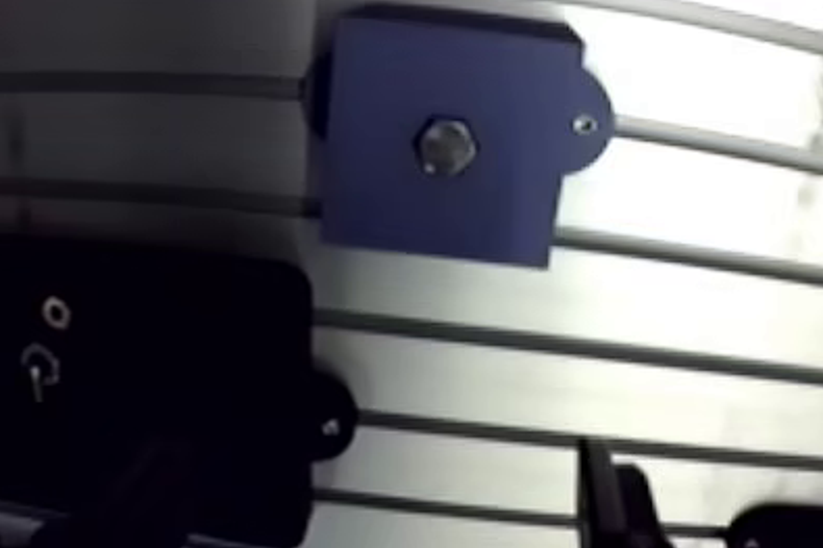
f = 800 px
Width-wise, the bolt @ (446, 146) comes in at 1.8 cm.
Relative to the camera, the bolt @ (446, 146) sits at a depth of 23.3 cm.
